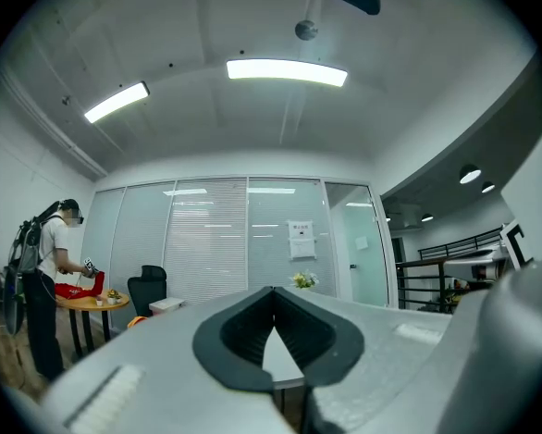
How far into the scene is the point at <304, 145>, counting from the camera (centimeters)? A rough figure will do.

218 cm

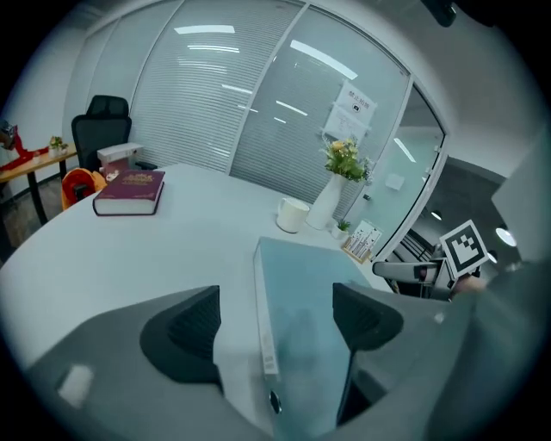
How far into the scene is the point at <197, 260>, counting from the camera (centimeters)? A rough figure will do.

21 cm

